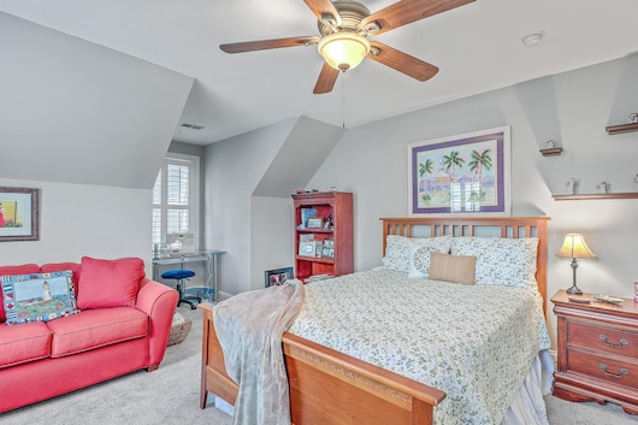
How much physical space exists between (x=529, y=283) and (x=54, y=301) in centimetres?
388

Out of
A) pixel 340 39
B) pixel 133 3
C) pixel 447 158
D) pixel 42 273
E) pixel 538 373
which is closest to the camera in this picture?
pixel 340 39

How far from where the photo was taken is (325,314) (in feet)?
6.41

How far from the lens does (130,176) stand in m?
4.08

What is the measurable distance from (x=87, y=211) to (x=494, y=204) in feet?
14.6

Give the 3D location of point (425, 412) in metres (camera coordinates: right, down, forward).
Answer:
(0.37, 0.69, 1.13)

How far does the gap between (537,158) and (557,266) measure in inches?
39.2

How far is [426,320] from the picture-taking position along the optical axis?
1.82 meters

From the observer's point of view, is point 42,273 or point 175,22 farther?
point 42,273

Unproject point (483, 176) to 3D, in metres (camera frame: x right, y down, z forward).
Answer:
(1.68, -0.36, 3.31)

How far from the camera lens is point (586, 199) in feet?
8.80

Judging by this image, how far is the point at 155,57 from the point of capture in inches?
109

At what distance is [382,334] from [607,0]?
2.31 meters

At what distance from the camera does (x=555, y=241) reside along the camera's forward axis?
2864mm

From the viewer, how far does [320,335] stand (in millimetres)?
1708

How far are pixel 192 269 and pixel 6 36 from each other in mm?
3791

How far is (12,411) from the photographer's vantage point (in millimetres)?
2353

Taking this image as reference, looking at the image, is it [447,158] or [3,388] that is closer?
[3,388]

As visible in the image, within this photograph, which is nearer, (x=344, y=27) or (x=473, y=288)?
(x=344, y=27)

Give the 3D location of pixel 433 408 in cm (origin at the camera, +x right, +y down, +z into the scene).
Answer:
(42, 71, 116)

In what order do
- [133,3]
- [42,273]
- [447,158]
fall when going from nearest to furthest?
[133,3] < [42,273] < [447,158]

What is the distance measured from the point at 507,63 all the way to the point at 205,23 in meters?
2.34

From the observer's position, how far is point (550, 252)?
9.46 feet
